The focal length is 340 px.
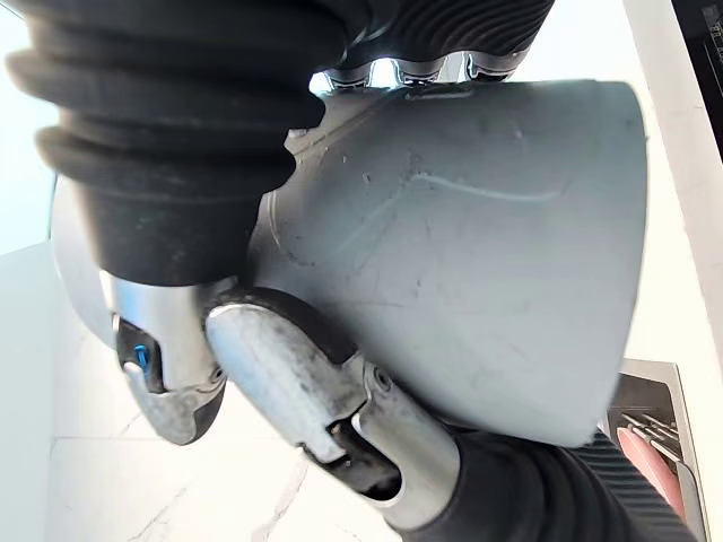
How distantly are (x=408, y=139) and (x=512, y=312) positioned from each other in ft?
0.14

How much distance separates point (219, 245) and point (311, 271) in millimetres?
21

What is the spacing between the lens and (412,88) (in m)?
0.08

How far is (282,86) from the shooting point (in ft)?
0.17

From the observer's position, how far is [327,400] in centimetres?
6.6

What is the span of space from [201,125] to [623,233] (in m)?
0.07

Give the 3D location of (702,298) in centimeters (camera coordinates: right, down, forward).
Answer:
(30.0, 1.2, 28.9)

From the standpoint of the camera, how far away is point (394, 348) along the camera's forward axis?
0.07 metres

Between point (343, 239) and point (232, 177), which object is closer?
point (232, 177)

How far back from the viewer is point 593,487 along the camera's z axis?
6.8 centimetres

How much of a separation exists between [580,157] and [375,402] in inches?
2.34

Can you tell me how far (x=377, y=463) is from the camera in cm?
6.8

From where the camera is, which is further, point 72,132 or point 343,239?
point 343,239

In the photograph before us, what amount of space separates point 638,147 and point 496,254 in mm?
30

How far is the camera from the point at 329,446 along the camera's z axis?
69 mm

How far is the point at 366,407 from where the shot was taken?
0.07 metres

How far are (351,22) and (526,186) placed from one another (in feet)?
0.14

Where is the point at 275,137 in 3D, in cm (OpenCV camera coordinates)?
(-1.2, -2.3, 5.3)

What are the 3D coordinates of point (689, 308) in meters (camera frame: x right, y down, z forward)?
(0.294, 0.021, 0.294)

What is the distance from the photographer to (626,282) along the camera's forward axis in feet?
0.20
